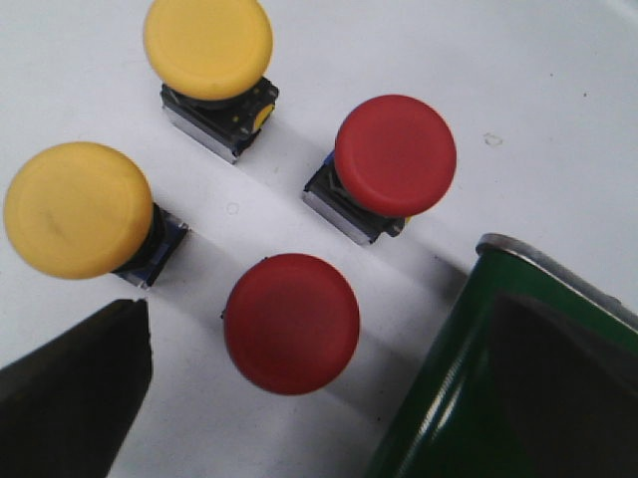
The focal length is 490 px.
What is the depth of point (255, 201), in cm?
21.6
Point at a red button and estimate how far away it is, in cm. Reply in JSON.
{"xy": [291, 318], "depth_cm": 13.6}
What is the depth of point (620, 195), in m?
0.241
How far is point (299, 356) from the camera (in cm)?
13.4
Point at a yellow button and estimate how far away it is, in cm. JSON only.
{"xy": [78, 203], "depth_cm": 13.3}
